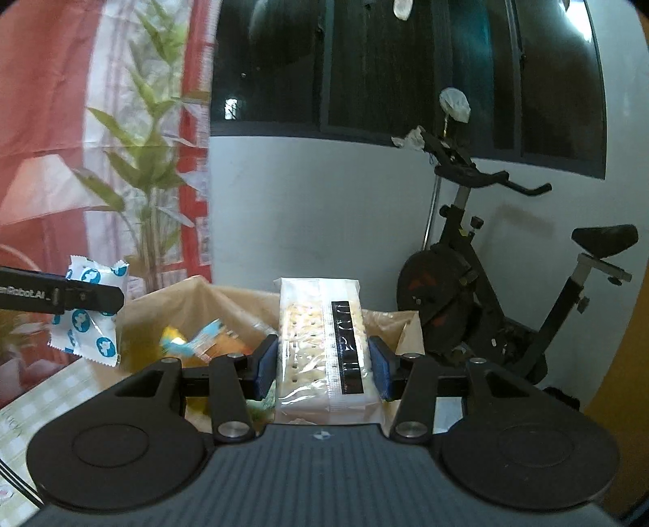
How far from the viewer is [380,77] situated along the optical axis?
1355mm

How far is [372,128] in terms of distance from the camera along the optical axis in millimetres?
1399

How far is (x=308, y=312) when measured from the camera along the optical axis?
0.142m

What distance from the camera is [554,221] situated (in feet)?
2.993

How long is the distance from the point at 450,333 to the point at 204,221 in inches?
40.73

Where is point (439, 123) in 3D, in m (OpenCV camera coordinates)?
(0.656, -0.816, 1.470)

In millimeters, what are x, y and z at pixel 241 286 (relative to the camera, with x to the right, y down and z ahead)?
(-333, 74, 1206)

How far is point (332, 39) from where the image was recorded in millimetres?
1150

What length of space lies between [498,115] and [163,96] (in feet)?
4.997

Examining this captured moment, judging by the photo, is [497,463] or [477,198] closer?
[497,463]

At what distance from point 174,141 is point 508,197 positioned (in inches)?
49.78

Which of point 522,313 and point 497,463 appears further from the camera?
point 522,313

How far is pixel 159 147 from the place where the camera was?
612 millimetres

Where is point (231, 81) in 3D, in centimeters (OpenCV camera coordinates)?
(-39.1, -80.5, 108.1)

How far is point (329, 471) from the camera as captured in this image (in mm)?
45

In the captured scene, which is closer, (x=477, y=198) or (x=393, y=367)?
(x=393, y=367)

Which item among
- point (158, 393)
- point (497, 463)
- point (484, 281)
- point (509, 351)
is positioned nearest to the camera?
point (497, 463)

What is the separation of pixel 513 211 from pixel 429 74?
97.0 cm

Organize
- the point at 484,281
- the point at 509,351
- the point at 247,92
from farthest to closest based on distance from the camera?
1. the point at 247,92
2. the point at 484,281
3. the point at 509,351

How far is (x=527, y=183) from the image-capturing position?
1.006m

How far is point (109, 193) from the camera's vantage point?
0.522 m

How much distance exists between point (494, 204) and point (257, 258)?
3.499 ft

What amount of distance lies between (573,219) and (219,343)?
1.199m
